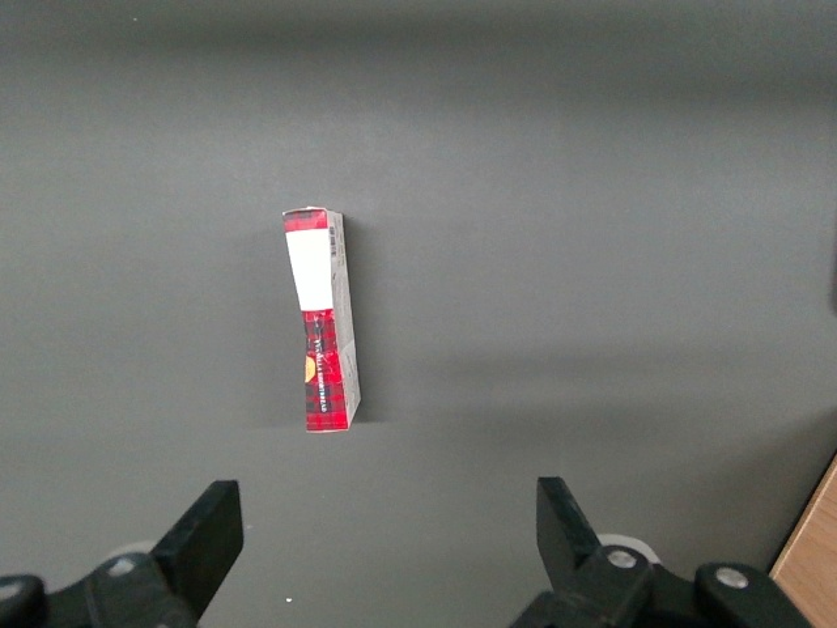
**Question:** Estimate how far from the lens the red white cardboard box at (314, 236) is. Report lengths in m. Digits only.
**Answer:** 0.435

